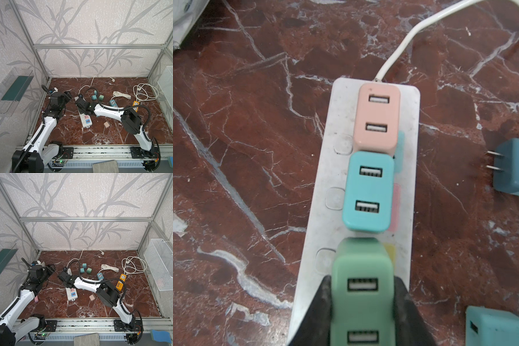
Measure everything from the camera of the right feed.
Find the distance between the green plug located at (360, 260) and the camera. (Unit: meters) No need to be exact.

0.08 m

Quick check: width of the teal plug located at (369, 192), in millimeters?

25 mm

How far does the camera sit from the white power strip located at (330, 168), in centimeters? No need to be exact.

15 cm

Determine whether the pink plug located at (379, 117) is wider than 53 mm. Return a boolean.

false

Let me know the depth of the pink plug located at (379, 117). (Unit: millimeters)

114 mm

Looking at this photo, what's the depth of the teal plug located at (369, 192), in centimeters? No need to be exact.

10 cm

